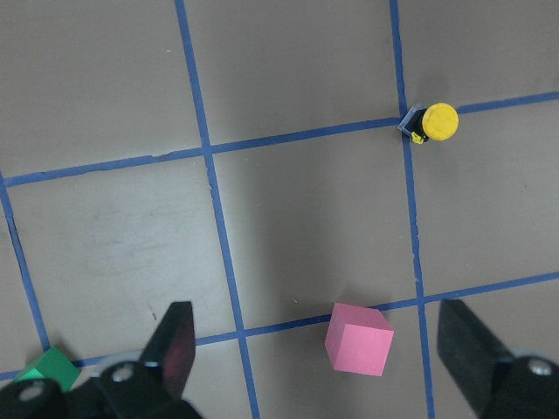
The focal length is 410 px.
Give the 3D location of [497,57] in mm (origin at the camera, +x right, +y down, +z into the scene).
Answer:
(255, -184, 493)

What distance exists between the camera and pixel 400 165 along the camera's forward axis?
19.94 inches

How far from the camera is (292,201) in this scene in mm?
502

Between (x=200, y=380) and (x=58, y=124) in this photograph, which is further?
(x=200, y=380)

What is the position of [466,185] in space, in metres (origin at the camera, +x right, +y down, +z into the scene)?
(0.230, -0.029, 0.520)

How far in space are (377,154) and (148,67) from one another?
286 mm

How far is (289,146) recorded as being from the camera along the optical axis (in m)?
0.49

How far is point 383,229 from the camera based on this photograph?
520 millimetres

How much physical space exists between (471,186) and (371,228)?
0.14m

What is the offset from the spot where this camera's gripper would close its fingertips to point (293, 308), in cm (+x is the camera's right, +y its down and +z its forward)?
(-0.2, 9.1, 36.9)

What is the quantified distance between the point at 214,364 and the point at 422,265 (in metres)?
0.30

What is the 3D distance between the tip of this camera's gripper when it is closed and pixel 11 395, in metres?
0.10

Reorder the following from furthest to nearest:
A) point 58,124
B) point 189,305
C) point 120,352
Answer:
point 120,352 → point 58,124 → point 189,305

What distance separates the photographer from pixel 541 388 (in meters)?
0.09

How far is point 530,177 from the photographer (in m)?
0.53

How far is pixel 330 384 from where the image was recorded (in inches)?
21.77

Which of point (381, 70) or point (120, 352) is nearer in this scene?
point (381, 70)

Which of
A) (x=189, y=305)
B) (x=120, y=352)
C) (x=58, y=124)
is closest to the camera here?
(x=189, y=305)

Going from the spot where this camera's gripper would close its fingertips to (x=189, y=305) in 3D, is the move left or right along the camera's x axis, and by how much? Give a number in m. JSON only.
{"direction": "left", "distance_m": 0.045}

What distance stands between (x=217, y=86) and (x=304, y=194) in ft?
0.53

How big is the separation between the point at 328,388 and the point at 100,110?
17.90 inches

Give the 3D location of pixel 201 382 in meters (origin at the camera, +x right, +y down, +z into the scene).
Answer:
(-0.112, 0.229, 0.535)

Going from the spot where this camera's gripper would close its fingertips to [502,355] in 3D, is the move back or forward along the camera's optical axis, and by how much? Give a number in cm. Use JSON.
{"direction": "back", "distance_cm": 5.2}

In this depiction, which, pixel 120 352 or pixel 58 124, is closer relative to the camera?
pixel 58 124

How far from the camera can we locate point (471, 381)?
0.12m

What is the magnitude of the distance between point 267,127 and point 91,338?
34.1 centimetres

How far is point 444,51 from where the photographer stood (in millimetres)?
486
